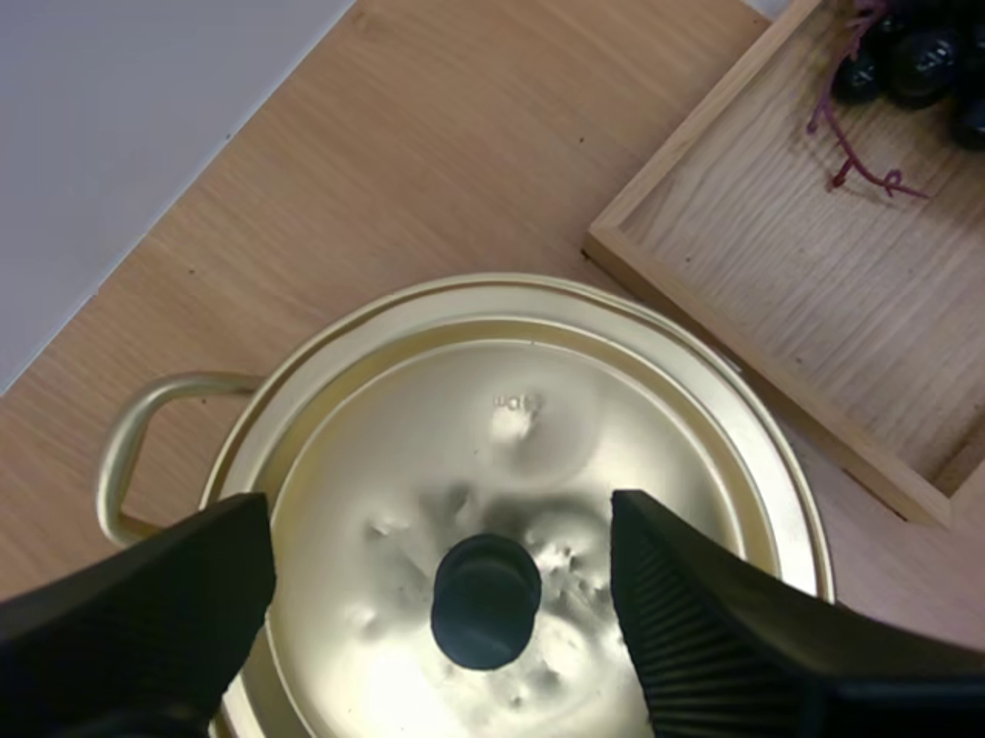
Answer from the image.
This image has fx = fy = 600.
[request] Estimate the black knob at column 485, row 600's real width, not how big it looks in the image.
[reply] Approximately 24 millimeters
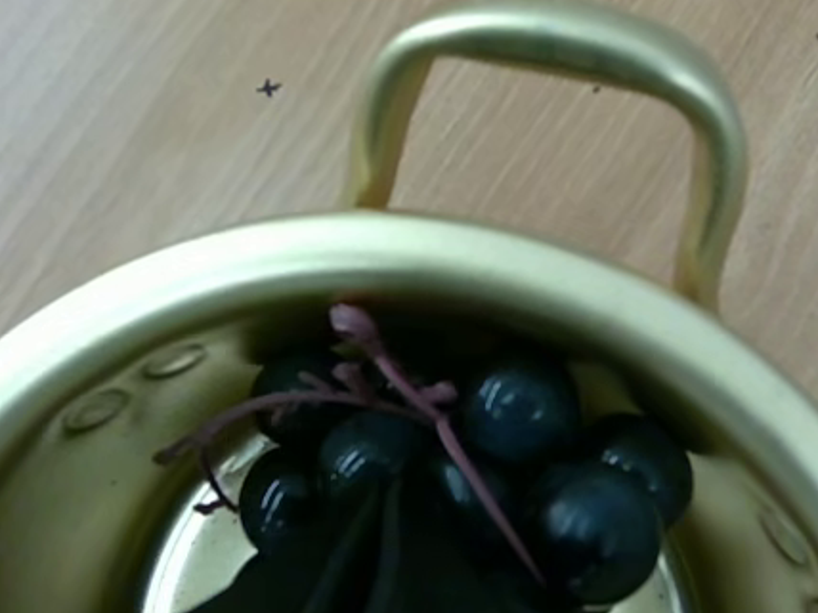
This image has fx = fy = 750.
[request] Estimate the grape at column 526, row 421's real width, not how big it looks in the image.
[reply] Approximately 18 millimeters
